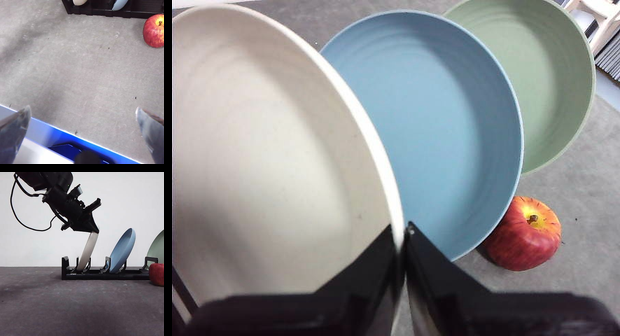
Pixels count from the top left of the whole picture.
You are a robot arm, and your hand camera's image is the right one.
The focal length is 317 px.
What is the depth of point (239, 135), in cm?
17.2
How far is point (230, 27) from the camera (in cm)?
14.7
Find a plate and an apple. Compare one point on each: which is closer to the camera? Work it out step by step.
Plate: pixel (270, 162), depth ≈ 16.6 cm
Apple: pixel (524, 234), depth ≈ 30.0 cm
Depths: 16.6 < 30.0
Closer: plate
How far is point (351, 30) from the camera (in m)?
0.255
